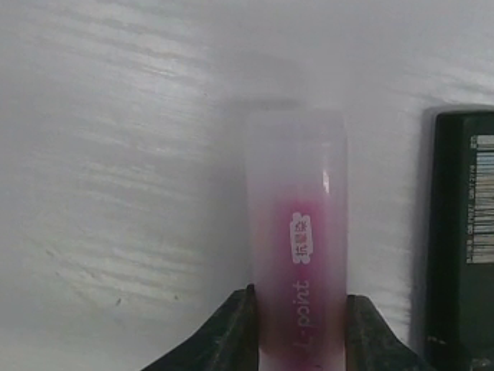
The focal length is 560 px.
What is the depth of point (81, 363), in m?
0.153
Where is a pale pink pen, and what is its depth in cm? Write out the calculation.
Pixel: (295, 147)
Edge pixels: (254, 284), (345, 284)
Size in the image = 345 - 254 = 91 px
True size: about 2.2 cm
Distance = focal length * true size / size in the image = 560 * 2.2 / 91 = 13.5 cm
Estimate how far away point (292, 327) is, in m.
0.135
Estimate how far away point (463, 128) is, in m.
0.134
